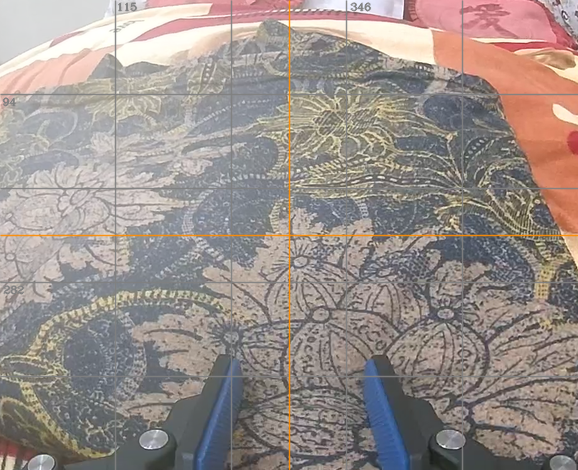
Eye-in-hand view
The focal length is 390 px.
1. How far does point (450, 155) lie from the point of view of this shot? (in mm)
187
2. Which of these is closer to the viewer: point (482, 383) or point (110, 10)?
point (482, 383)
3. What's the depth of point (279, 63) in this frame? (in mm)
260
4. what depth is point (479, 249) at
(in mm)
142
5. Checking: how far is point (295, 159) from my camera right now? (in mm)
198
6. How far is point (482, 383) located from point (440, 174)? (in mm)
108
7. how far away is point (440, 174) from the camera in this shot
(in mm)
177
